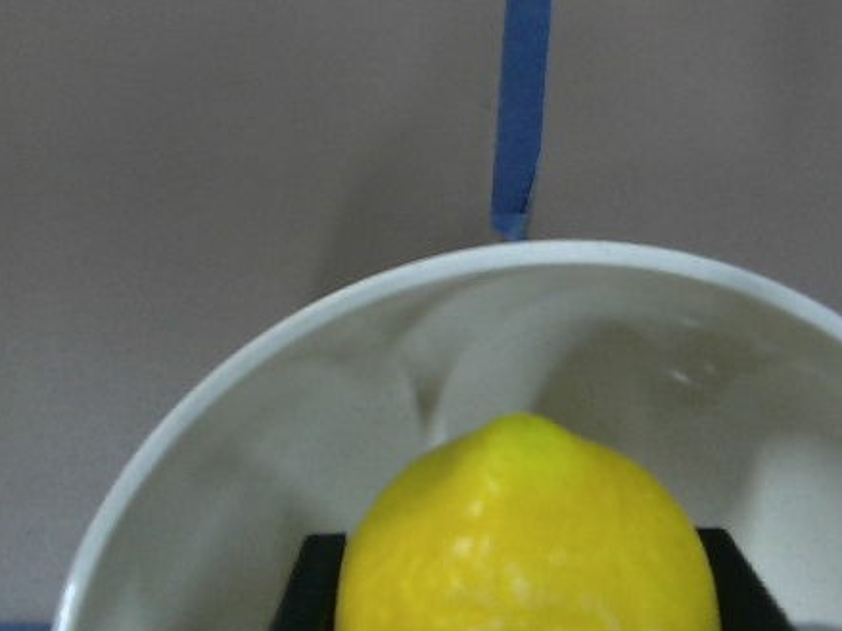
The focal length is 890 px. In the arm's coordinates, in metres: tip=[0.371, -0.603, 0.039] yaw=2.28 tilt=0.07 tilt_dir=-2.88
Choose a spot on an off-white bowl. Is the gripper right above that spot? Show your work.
Off-white bowl: pixel (795, 436)
Where the gripper would land: (512, 576)
Error right in the picture ≈ 0.067 m
Error up in the picture ≈ 0.014 m
Picture right, in the arm's axes = (cos(yaw), sin(yaw)) = (cos(2.28), sin(2.28)) = (-0.651, 0.759)
Picture up, in the arm's axes = (-sin(yaw), cos(yaw)) = (-0.759, -0.651)
Move = error right × picture right + error up × picture up = 0.067 × (-0.651, 0.759) + 0.014 × (-0.759, -0.651) = (-0.054, 0.042) m
Target = tip + move = (0.371, -0.603) + (-0.054, 0.042) = (0.317, -0.561) m
Distance to move = √((-0.054)² + 0.042²) = 0.068 m
Lined up (within 0.02 m)? 0.068 ≥ 0.02, so no
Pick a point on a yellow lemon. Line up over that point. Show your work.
Yellow lemon: pixel (526, 576)
Where the gripper would land: (512, 576)
Error right in the picture ≈ -0.002 m
Error up in the picture ≈ 0.016 m
Picture right, in the arm's axes = (cos(yaw), sin(yaw)) = (cos(2.28), sin(2.28)) = (-0.651, 0.759)
Picture up, in the arm's axes = (-sin(yaw), cos(yaw)) = (-0.759, -0.651)
Move = error right × picture right + error up × picture up = -0.002 × (-0.651, 0.759) + 0.016 × (-0.759, -0.651) = (-0.011, -0.012) m
Target = tip + move = (0.371, -0.603) + (-0.011, -0.012) = (0.360, -0.615) m
Distance to move = √((-0.011)² + (-0.012)²) = 0.016 m
Lined up before the move (within 0.02 m)? 0.016 < 0.02, so yes
